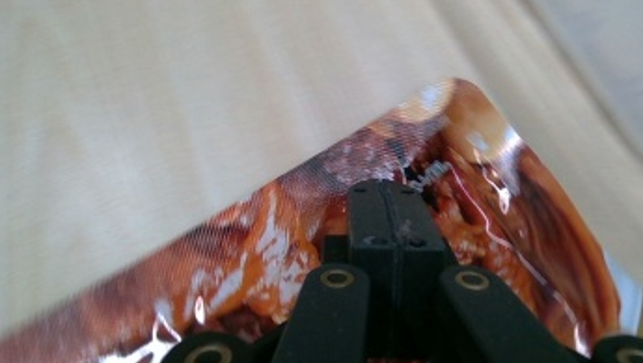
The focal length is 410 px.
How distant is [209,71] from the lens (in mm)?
133

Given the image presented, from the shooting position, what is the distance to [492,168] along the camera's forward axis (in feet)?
0.314

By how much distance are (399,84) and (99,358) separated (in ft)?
0.376

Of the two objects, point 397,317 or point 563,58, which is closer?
point 397,317

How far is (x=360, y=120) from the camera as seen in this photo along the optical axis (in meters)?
0.127

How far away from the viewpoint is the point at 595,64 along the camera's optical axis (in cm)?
12.2

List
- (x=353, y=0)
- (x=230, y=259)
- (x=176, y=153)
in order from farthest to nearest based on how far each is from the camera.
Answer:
(x=353, y=0)
(x=176, y=153)
(x=230, y=259)

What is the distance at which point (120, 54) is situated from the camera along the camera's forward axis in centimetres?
13.6

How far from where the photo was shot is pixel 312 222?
0.307ft

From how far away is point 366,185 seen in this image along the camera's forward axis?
0.316ft

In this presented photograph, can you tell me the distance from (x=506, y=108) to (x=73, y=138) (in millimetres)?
135

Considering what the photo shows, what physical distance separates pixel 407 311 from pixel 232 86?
0.090 metres

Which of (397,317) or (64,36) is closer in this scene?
(397,317)

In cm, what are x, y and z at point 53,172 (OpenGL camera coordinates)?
(-7.8, 0.3, -12.1)

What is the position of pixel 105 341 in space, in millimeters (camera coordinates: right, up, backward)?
(-55, -41, -105)

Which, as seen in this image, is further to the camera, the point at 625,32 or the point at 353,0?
the point at 353,0

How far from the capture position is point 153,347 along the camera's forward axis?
0.101 meters

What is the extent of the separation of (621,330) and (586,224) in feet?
0.124

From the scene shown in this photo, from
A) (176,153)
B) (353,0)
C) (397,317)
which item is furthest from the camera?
(353,0)

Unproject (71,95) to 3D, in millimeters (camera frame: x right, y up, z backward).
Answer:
(-79, 27, -131)

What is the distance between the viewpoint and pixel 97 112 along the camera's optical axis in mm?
128

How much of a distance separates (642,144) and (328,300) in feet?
0.379

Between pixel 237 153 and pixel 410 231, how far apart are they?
0.212ft
